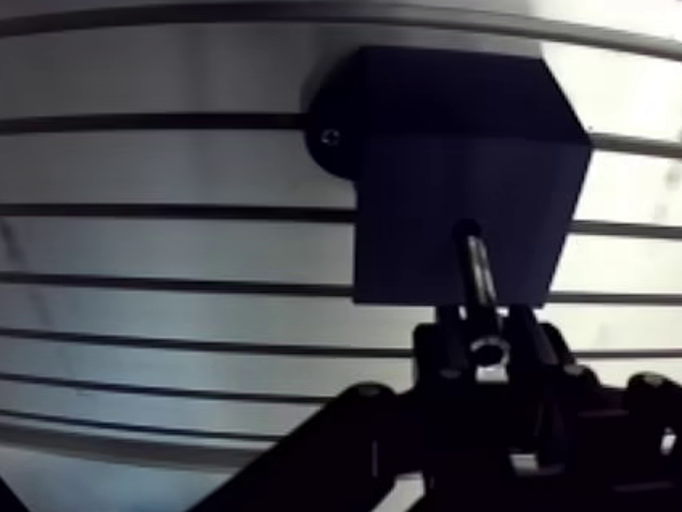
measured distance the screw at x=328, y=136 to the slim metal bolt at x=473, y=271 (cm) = 9.4
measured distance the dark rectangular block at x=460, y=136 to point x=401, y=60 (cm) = 5.4
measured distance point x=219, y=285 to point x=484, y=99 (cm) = 18.6
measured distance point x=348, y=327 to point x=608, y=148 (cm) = 17.0
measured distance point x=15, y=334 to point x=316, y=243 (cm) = 21.9
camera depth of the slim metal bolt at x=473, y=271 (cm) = 18.6
